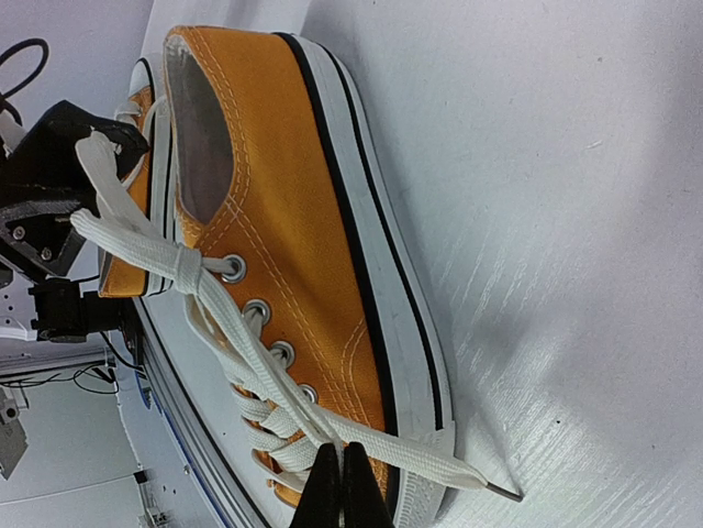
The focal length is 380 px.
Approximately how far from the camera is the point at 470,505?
0.124 metres

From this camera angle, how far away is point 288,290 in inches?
4.76

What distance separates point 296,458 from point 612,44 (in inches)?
6.72

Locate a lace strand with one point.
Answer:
[423, 460]

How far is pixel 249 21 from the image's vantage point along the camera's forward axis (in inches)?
8.68

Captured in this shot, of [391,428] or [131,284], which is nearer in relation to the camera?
[391,428]

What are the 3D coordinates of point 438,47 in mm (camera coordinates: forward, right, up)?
(121, 35, 80)

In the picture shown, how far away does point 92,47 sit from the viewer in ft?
1.430

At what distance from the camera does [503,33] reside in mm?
102

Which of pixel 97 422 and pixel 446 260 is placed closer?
pixel 446 260

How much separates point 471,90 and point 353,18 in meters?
0.077

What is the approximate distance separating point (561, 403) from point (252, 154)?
0.131 metres

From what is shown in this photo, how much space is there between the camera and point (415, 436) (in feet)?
0.391

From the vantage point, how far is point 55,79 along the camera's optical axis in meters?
0.424

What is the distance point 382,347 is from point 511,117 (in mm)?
85

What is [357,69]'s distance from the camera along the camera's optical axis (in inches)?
5.99

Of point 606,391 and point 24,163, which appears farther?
point 24,163

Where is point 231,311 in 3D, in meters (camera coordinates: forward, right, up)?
(0.109, -0.034, -0.014)
